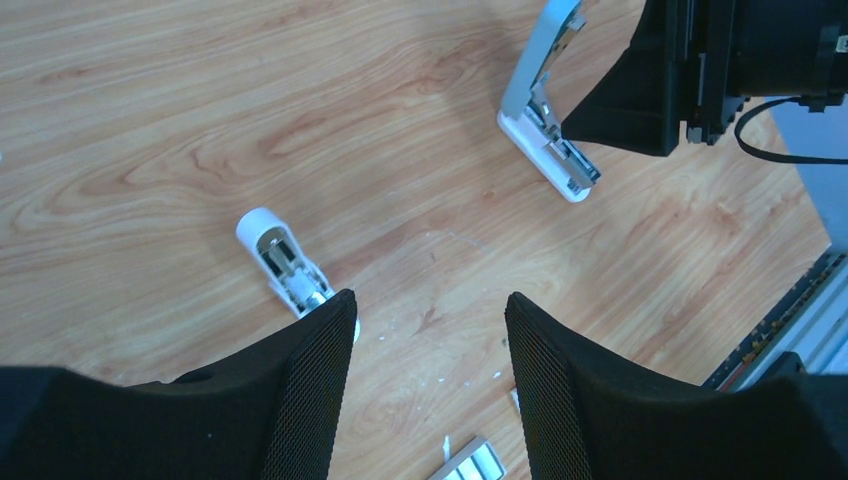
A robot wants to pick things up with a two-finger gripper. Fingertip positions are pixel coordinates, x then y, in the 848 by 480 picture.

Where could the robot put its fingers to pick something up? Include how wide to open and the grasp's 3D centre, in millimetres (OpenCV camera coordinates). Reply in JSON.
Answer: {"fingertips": [[198, 268], [339, 243]], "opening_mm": 76, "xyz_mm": [-89, 6, 243]}

